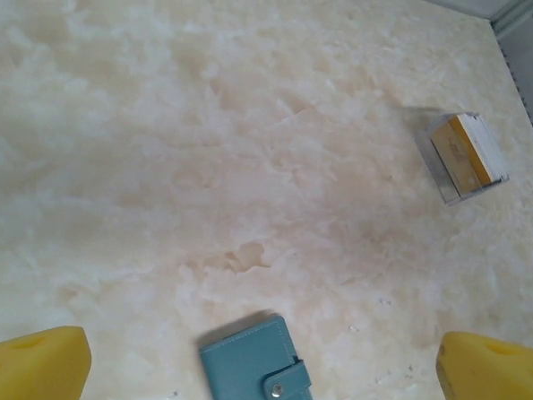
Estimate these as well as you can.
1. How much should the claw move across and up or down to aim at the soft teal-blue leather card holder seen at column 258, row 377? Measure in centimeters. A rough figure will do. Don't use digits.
Zero centimetres left and seventeen centimetres down
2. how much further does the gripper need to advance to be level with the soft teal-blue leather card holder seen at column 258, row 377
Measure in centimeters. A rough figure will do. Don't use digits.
Thirteen centimetres
